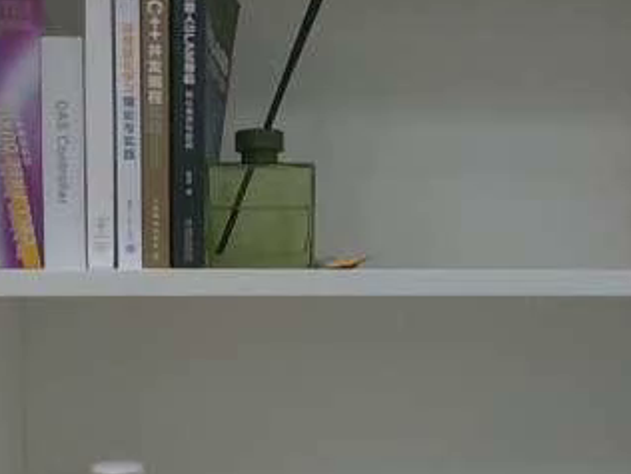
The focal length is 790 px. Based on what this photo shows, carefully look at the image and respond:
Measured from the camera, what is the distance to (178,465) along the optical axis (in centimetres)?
75.4

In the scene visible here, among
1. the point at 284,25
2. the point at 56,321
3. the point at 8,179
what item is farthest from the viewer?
the point at 284,25

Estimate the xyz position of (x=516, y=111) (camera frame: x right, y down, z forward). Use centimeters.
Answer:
(19.8, -12.3, 84.7)

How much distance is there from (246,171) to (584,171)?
38.5cm

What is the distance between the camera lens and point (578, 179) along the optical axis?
2.813 ft

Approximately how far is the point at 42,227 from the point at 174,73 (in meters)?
0.15

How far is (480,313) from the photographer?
828 millimetres

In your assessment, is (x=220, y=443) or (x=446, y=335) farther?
(x=446, y=335)

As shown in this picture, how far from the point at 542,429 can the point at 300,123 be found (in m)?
0.40

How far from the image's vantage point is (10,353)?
66.7 cm

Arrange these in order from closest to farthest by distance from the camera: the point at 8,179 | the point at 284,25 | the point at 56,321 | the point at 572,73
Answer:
the point at 8,179 < the point at 56,321 < the point at 284,25 < the point at 572,73

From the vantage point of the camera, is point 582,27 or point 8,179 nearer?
point 8,179

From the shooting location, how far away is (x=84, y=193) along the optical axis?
0.57 meters

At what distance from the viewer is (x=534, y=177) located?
848mm

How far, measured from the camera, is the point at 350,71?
0.81 m

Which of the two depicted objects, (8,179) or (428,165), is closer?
(8,179)

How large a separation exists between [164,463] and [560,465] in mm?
412

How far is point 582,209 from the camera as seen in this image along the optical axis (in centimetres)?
85.7

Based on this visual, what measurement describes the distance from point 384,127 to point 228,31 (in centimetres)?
18.3

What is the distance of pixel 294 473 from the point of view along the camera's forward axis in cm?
77.8

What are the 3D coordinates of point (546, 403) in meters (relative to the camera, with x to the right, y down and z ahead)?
(0.237, 0.174, 0.837)

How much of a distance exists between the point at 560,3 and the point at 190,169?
1.540 feet

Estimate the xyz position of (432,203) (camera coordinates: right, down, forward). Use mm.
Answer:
(114, -32, 824)
